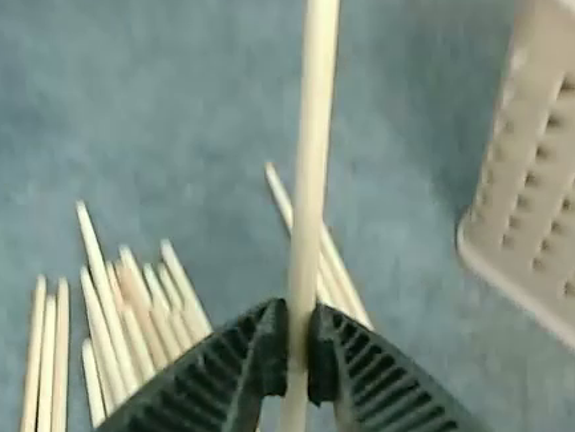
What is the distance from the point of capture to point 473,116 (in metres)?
0.322

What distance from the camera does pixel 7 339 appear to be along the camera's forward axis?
0.937 feet

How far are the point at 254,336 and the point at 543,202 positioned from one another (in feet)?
0.457

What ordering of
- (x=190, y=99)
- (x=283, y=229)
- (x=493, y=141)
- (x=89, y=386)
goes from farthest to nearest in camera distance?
(x=190, y=99) > (x=283, y=229) > (x=89, y=386) > (x=493, y=141)

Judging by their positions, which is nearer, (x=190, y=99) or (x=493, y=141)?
(x=493, y=141)

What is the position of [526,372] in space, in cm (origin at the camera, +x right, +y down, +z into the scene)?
(10.2, 6.7, 25.1)

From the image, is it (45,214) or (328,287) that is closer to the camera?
(328,287)

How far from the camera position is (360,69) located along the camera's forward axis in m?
0.345

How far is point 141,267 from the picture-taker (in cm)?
29.6

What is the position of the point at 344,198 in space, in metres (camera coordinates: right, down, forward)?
(0.029, -0.009, 0.304)

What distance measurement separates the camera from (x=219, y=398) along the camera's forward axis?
0.100 m

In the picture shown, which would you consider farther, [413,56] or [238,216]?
[413,56]

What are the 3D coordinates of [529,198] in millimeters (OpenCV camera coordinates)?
(89, -6, 215)

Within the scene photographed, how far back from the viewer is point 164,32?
0.374 metres

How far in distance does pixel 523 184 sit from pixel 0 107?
0.957ft

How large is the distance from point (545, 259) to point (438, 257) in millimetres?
58

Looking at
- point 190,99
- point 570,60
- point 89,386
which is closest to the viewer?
point 570,60

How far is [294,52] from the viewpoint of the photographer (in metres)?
0.356

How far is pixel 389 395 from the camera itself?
0.098 meters

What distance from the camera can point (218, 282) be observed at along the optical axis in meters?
0.288

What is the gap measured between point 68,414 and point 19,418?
0.068ft

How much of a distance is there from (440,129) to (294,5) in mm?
129

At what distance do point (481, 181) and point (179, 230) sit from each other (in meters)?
0.149
